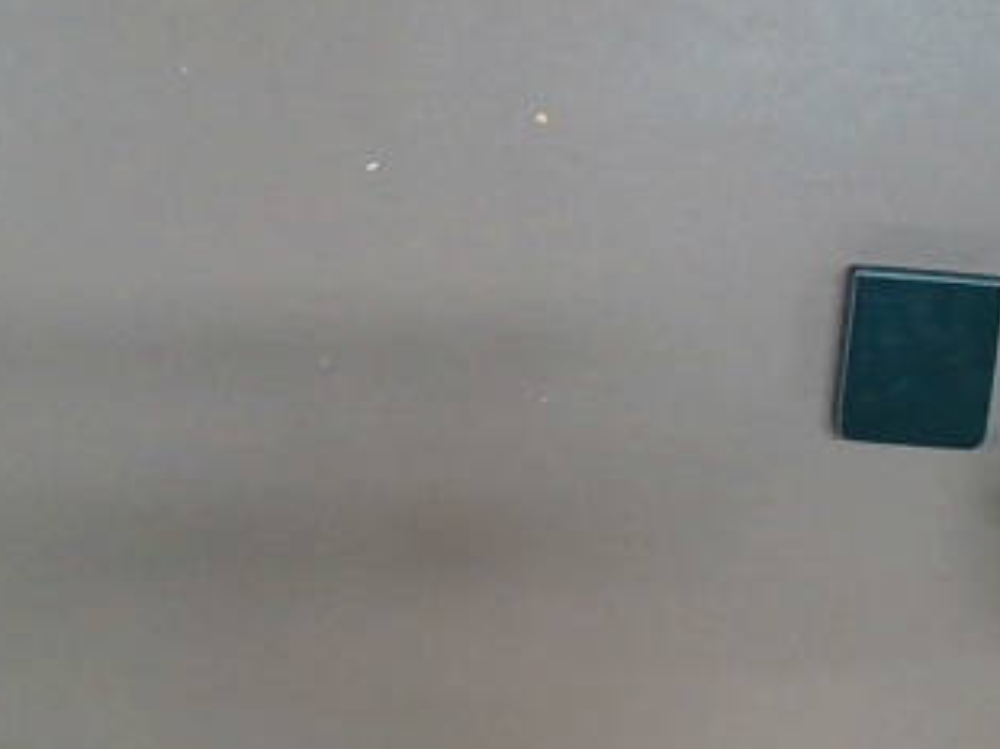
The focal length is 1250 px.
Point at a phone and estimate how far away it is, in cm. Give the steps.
Position in the image: (921, 358)
Edges: (911, 444), (925, 271)
Span in pixels = √((925 − 911)² + (444 − 271)²) = 174 px
Physical span ≈ 8.3 cm
Distance from the camera = focal length × physical span / span in pixels = 1250 × 8.3 / 174 = 59.6 cm
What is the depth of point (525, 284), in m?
0.60
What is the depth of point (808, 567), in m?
0.62
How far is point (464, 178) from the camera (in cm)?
58.8
